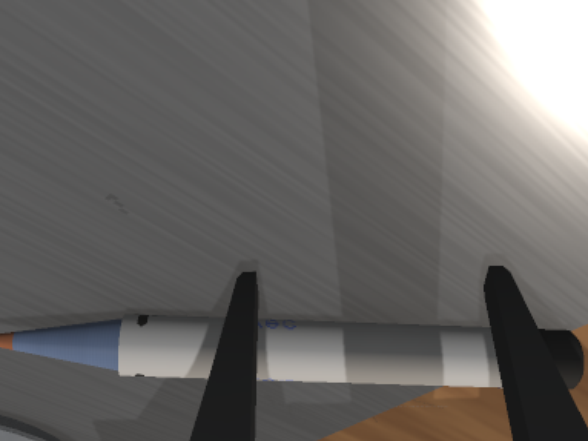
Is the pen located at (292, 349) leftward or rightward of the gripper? left
